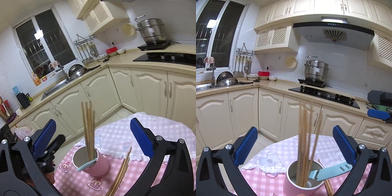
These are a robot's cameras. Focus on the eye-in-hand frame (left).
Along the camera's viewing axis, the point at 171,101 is 60.3 cm out.
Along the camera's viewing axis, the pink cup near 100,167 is 21.0 cm out.
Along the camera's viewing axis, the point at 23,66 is 112.6 cm out.
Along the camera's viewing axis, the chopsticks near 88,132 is 22.1 cm out.
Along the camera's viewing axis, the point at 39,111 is 97.0 cm out.
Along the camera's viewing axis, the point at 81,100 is 118.0 cm out.
